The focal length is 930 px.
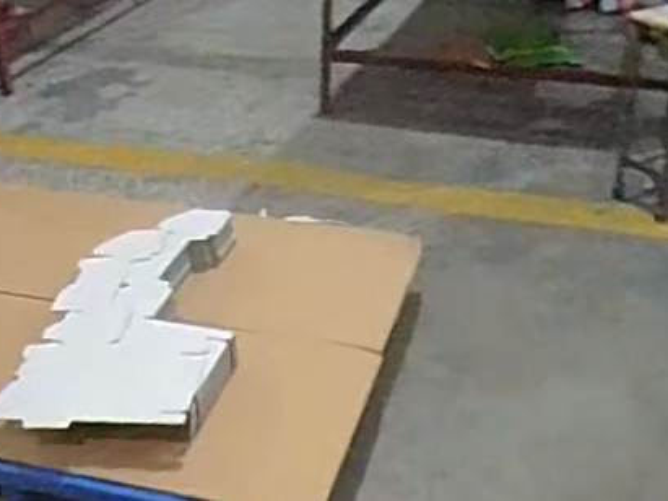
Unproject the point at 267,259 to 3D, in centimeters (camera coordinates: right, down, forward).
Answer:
(-14.9, 2.0, 208.3)

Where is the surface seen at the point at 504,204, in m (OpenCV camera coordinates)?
(0.479, -0.130, 2.627)

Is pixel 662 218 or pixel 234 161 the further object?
pixel 234 161

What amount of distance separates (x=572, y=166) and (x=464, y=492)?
1.351 metres

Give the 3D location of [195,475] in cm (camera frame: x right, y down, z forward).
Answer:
(-23.8, 38.7, 159.7)

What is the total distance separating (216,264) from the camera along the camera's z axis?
205.1 centimetres

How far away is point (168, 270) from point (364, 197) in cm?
86.4

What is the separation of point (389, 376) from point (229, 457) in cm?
44.3

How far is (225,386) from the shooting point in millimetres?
1749

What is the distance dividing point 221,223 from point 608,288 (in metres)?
0.943

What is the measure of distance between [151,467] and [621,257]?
4.450 feet

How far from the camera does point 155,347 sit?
1.768 metres

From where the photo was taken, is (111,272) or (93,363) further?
(111,272)

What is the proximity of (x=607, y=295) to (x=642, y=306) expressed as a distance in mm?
91

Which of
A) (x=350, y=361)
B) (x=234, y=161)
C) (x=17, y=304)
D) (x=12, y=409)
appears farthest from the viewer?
(x=234, y=161)

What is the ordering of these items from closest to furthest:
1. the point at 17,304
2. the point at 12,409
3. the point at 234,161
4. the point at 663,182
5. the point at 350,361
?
the point at 12,409, the point at 350,361, the point at 17,304, the point at 663,182, the point at 234,161

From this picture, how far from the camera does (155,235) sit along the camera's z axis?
2128mm

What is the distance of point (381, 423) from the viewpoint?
1834 mm

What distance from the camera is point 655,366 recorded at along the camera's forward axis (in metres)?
1.990

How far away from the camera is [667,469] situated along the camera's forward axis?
176.4cm

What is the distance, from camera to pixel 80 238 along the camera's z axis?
2223 millimetres

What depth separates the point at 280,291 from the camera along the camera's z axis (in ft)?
6.637

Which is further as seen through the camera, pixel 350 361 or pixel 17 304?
pixel 17 304
